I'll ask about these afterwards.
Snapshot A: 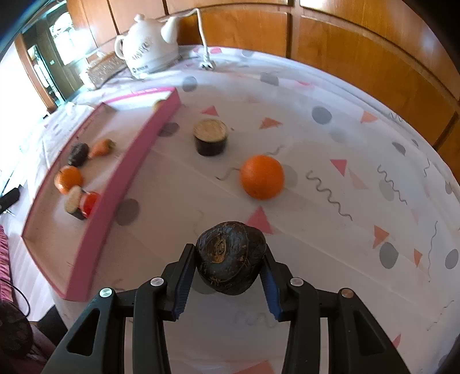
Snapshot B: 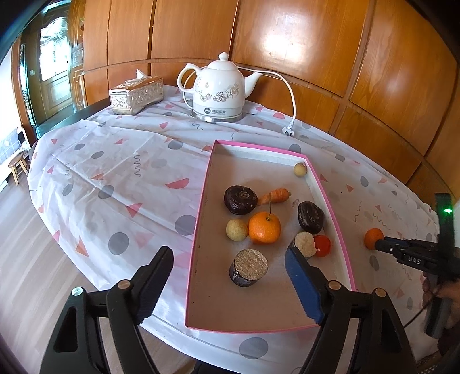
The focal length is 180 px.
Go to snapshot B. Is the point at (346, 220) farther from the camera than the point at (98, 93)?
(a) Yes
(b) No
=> b
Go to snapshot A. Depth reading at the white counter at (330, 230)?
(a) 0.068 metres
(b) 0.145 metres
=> b
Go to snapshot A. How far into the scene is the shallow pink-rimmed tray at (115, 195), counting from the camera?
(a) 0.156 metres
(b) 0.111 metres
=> a
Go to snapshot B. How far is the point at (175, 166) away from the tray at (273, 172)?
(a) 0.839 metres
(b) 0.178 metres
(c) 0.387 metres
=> b
